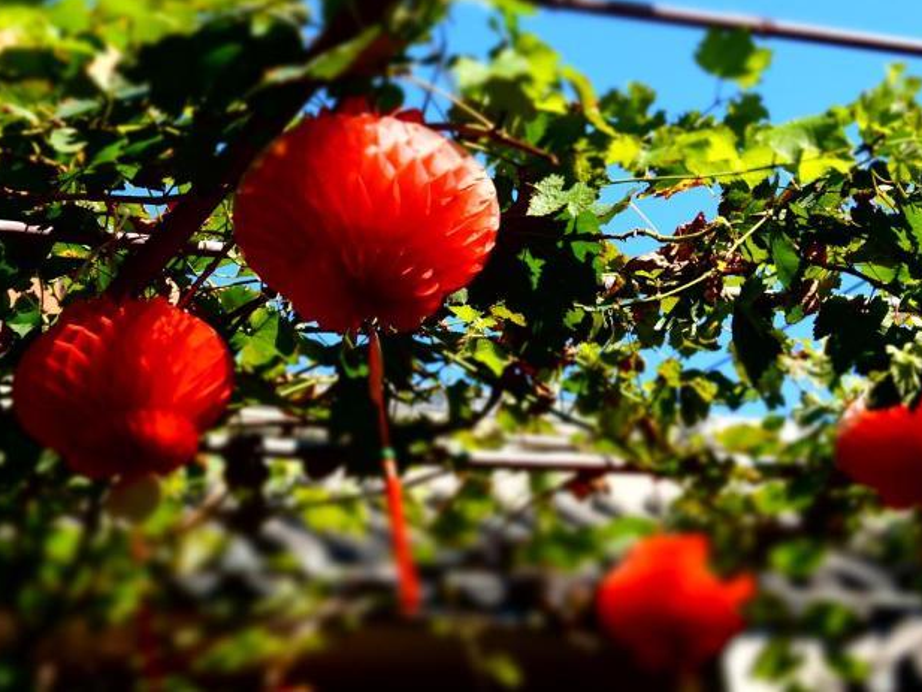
Give the depth of the large red lantern @ (368, 241) relative to the camera. 1.84 metres
Is the point at (573, 236) further back in the scene than the point at (371, 260)? yes
Let me know the depth of the point at (156, 440). 1.95 metres
In this photo, does the point at (432, 230) lie less than 5 metres from the point the shot was taken from? yes
What is the direct line distance between the large red lantern @ (368, 241) and the point at (432, 230)? 0.07 metres
How far do you reckon the point at (371, 260) is from the point at (573, 236)? 0.74 metres
